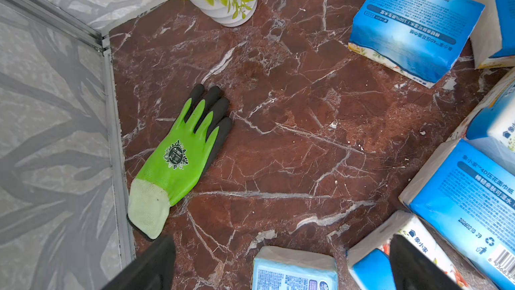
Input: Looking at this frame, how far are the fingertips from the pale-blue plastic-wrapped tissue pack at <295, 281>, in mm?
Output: Approx. 200 mm.
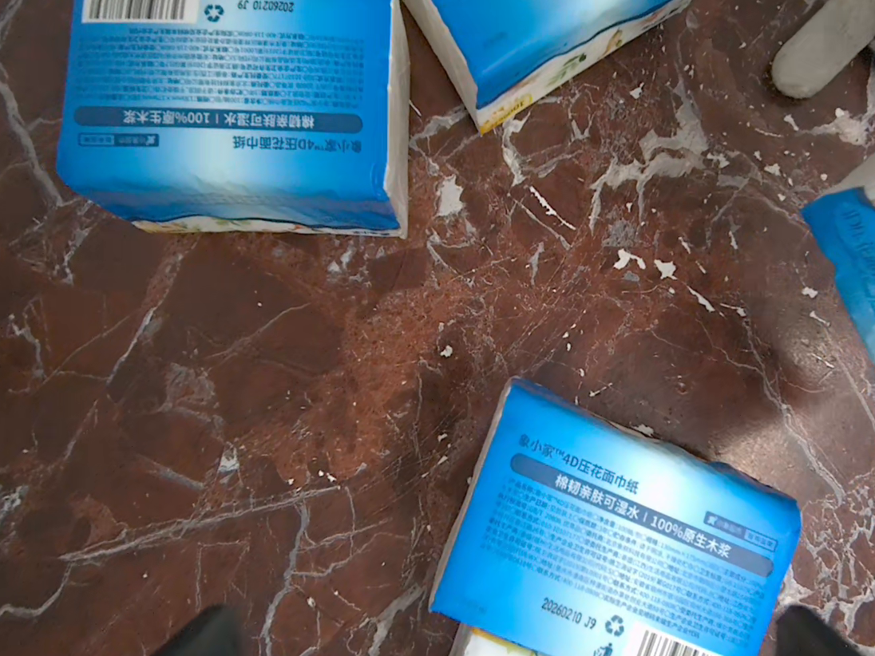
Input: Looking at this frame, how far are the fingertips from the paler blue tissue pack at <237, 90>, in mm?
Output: Approx. 216 mm.
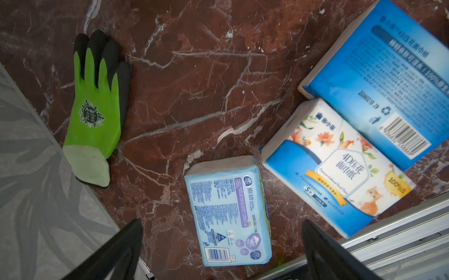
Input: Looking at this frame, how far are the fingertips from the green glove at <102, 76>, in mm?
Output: Approx. 282 mm.
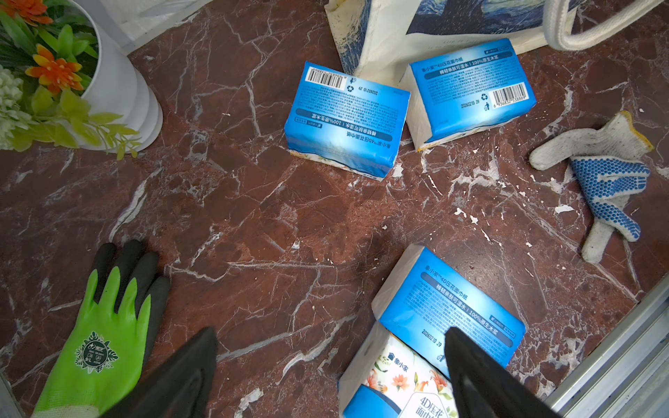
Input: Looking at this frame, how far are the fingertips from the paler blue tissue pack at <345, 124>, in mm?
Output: Approx. 219 mm.
